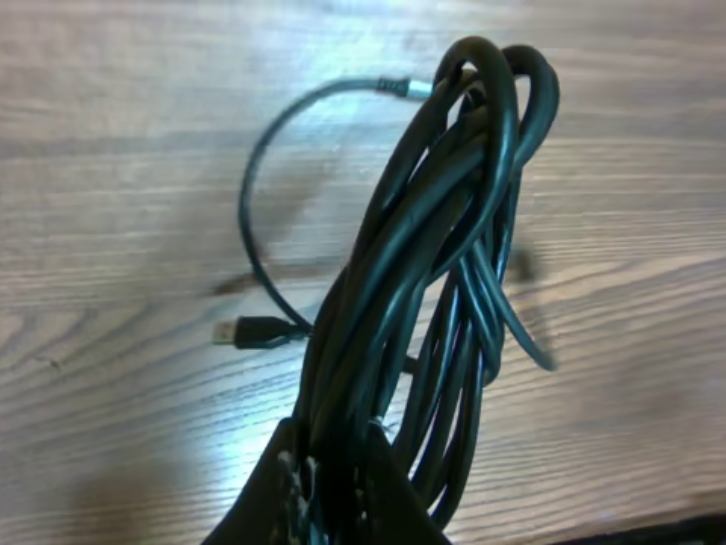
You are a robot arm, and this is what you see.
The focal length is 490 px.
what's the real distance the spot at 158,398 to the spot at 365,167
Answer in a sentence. My estimate is 17.9 cm.
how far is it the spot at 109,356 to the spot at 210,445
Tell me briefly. Somewhere around 8.0 cm.
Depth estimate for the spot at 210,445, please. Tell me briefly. Estimated at 29.4 cm.
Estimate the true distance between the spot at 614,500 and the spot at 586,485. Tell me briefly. Somewhere around 2.9 cm.
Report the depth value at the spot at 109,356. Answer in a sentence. I'd say 27.1 cm.
